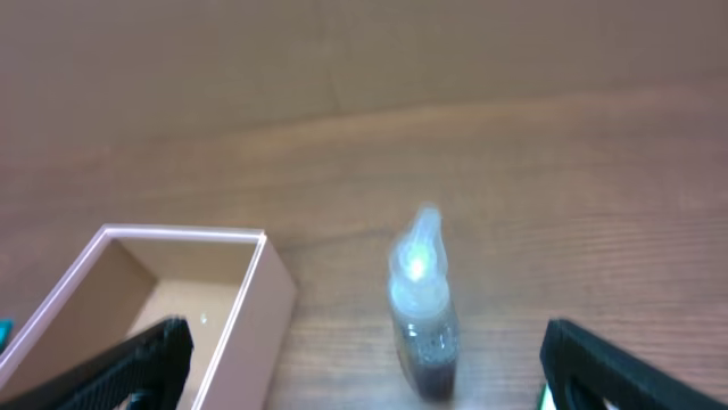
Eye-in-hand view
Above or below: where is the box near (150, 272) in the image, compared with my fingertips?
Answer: above
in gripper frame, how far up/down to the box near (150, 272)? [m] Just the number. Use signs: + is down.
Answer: 0.183
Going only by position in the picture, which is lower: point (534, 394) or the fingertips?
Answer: point (534, 394)
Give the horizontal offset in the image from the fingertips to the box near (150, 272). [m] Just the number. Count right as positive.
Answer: -0.250
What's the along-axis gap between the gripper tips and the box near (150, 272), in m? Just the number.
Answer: 0.286
